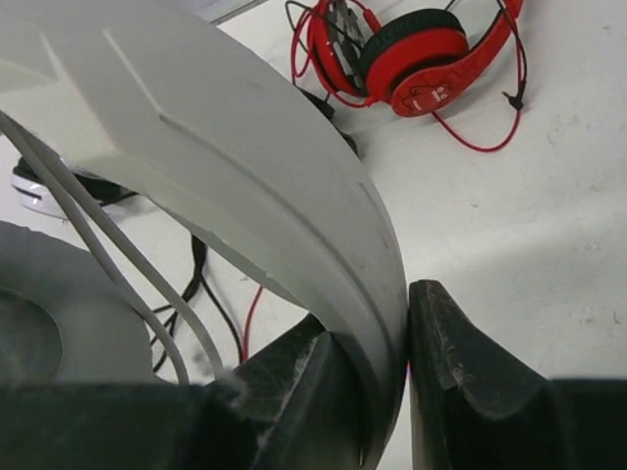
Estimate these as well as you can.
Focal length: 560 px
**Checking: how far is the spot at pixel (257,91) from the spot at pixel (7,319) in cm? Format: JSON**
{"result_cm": 13.2}

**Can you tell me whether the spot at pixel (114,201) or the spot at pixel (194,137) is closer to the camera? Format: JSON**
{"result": "spot at pixel (194,137)"}

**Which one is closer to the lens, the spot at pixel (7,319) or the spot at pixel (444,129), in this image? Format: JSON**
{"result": "spot at pixel (7,319)"}

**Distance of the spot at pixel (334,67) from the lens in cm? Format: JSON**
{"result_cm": 44.4}

